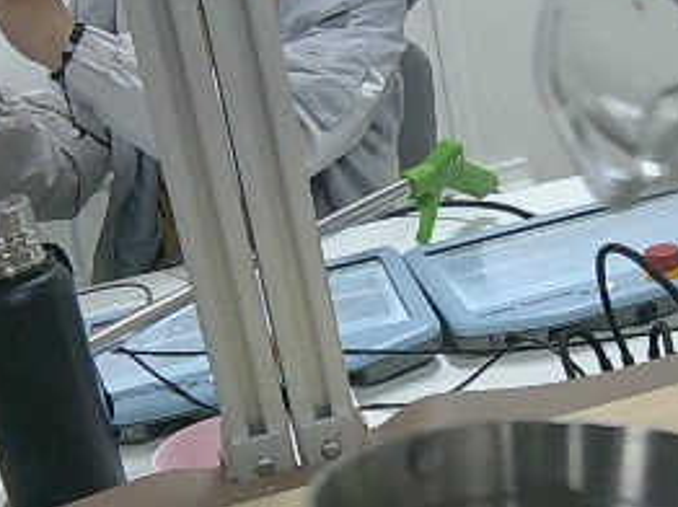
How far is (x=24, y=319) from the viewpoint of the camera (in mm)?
701

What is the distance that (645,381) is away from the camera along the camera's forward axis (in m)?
0.61

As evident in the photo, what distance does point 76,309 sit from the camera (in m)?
0.73

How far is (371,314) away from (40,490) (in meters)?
0.33

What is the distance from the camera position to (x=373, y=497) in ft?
0.46

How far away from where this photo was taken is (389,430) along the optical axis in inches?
23.63

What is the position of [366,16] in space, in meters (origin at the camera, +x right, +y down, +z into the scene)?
(0.031, -0.267, 1.360)

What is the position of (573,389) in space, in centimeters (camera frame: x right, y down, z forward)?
(12.1, 7.0, 61.5)

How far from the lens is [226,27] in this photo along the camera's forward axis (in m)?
0.52

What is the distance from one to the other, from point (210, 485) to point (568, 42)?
1.573 feet

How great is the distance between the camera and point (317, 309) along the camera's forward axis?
56.6 cm

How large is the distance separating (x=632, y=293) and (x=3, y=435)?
460 millimetres

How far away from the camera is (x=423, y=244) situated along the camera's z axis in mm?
1154

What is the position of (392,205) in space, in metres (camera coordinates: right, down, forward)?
(0.048, -0.044, 1.094)

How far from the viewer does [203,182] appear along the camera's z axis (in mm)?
542
